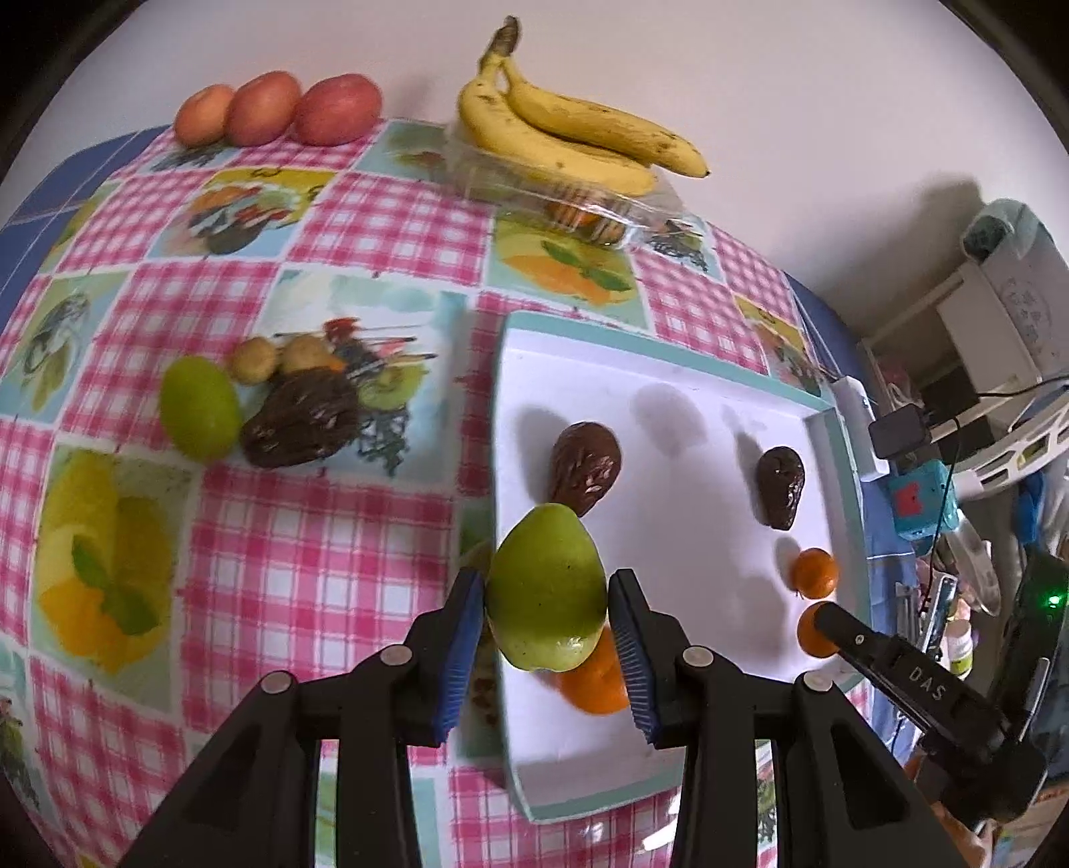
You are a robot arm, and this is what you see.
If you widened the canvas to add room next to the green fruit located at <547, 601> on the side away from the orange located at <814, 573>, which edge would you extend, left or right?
left

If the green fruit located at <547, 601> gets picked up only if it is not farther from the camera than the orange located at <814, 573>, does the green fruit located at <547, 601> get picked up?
yes

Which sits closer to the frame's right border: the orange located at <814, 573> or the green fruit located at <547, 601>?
the orange

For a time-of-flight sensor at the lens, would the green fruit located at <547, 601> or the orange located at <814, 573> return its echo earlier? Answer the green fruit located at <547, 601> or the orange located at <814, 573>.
the green fruit

